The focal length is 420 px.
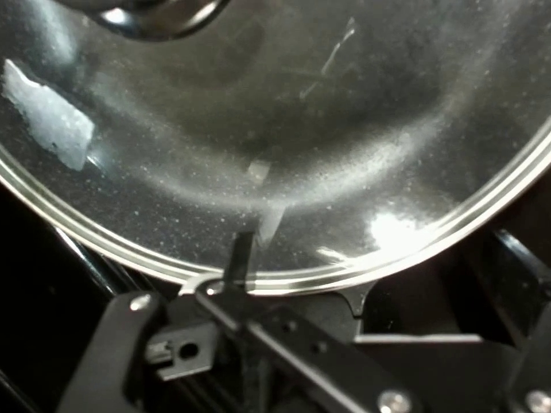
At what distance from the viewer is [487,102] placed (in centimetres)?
15.0

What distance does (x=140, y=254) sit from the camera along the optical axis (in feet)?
0.611

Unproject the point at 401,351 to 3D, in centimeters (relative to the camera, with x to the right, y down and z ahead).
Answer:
(2.8, 3.2, 9.2)

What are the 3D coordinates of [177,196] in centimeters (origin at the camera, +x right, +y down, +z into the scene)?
(-4.5, -0.5, 19.9)

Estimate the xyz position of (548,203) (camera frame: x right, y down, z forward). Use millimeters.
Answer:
(132, -2, 198)

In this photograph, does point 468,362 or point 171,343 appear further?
point 171,343

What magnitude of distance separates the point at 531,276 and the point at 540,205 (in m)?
0.091

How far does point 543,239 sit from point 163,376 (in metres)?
0.190

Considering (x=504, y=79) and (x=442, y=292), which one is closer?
(x=504, y=79)

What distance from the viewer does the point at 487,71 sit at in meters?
0.150

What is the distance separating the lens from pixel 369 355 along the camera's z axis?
0.093 meters

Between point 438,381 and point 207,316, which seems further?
point 207,316

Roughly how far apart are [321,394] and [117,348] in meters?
0.045

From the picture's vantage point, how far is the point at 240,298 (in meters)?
0.110

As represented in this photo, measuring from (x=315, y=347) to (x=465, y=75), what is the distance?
0.407ft

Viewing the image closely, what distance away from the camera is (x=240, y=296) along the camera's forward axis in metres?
0.112

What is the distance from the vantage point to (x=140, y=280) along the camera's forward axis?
31.4cm

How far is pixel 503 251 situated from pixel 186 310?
0.108m

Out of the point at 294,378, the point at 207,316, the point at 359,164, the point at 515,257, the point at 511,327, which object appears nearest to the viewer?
the point at 294,378

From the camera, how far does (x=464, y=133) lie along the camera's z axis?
156 mm

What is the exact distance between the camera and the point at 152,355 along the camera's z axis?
100 mm

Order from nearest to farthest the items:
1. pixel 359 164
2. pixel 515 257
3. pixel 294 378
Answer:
1. pixel 294 378
2. pixel 515 257
3. pixel 359 164
